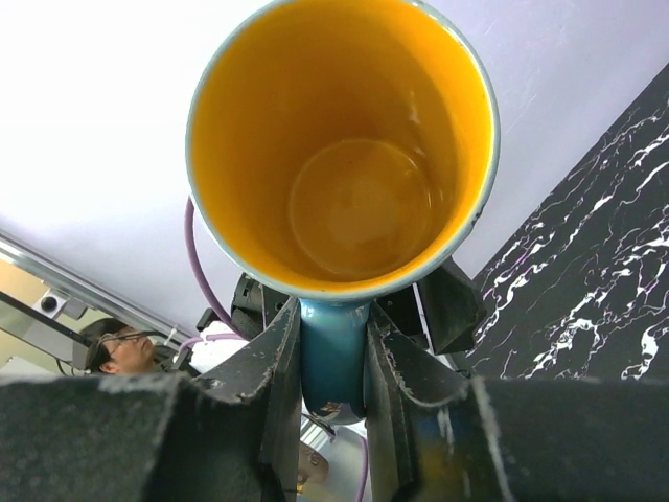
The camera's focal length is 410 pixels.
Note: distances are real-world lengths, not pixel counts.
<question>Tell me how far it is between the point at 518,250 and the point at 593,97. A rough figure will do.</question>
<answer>283 millimeters</answer>
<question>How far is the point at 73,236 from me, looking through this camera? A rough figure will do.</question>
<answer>689 millimeters</answer>
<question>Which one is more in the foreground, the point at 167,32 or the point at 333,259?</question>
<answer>the point at 333,259</answer>
